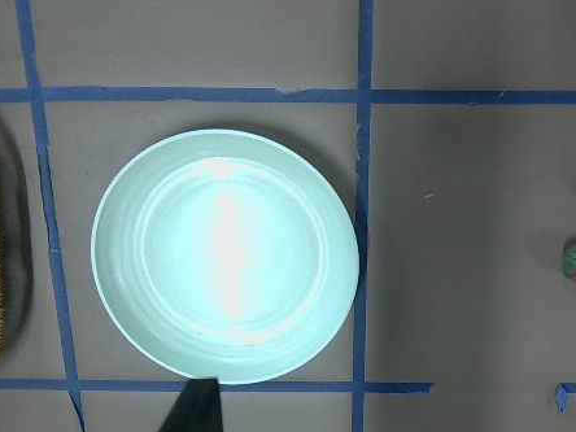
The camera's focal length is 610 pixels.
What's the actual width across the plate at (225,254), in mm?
Around 196 mm across.
